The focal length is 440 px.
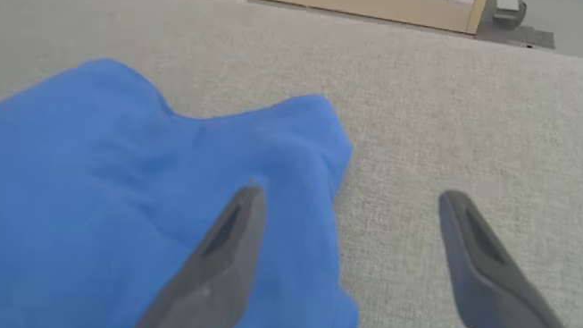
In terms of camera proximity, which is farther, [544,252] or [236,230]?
[544,252]

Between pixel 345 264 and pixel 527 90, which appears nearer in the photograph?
pixel 345 264

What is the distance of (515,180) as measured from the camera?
236mm

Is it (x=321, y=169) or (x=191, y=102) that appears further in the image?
(x=191, y=102)

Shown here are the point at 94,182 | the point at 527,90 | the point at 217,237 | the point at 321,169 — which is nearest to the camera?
the point at 217,237

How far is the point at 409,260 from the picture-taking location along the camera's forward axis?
8.37 inches

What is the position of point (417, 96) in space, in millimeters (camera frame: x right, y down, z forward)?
(82, -44, 278)

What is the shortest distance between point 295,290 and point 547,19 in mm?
910

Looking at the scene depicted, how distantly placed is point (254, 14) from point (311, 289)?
0.23 meters

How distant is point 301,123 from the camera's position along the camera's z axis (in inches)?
9.30

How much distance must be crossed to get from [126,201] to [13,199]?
40 mm

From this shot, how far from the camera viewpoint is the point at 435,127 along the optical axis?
0.859ft

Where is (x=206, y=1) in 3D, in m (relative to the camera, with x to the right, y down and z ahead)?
(-0.067, -0.130, 0.357)

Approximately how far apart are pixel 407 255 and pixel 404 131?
8.0 centimetres

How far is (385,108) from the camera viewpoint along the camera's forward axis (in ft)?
0.90

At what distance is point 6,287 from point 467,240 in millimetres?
146

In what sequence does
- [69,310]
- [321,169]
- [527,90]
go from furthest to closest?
[527,90], [321,169], [69,310]

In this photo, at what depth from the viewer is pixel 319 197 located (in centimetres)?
20.1

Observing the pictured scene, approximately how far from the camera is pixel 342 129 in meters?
0.24

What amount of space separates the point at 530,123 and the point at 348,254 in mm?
147

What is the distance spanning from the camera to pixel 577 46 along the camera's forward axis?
30.71 inches

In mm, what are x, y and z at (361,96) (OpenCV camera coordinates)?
(46, -44, 281)

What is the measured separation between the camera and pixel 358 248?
21.7 centimetres
